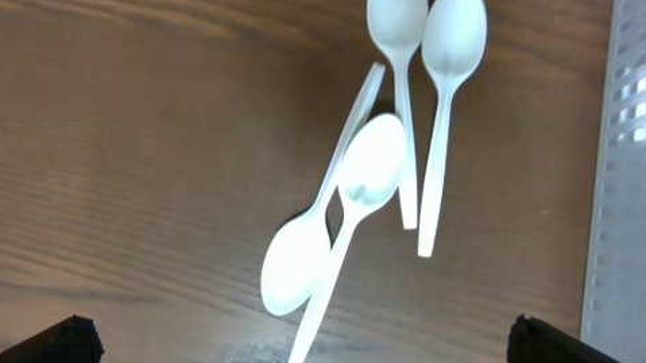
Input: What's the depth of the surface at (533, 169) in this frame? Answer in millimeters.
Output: Approx. 275 millimeters.
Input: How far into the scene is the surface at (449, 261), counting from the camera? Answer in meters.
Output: Approx. 0.275 meters.
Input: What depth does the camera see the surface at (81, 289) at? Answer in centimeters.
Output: Approx. 28.4 centimeters.
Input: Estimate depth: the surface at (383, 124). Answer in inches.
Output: Approx. 10.4 inches.
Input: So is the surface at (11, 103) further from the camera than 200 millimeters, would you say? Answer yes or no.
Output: Yes.
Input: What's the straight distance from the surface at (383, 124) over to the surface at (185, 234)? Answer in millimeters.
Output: Approx. 144 millimeters.
